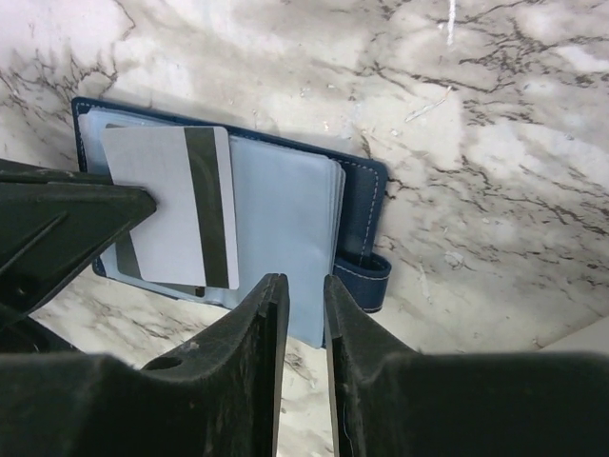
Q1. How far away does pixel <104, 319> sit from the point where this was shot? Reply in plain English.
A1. The camera is separated from pixel <104, 319> by 0.294 m.

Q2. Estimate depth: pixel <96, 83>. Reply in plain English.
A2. From the viewpoint of this photo, pixel <96, 83> is 0.212 m away.

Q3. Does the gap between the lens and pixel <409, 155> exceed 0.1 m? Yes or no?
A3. Yes.

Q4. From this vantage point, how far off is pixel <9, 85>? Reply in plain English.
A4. The distance between the lens and pixel <9, 85> is 0.239 m.

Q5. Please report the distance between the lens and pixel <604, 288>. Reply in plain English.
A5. The distance from the camera to pixel <604, 288> is 0.149 m.

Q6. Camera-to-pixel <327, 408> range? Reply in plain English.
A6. Seen from the camera, pixel <327, 408> lies at a depth of 0.237 m.

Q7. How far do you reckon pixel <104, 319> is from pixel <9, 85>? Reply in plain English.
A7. The 3D distance between pixel <104, 319> and pixel <9, 85> comes to 0.158 m.

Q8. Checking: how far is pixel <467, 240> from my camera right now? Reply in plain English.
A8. The range from the camera to pixel <467, 240> is 0.164 m.

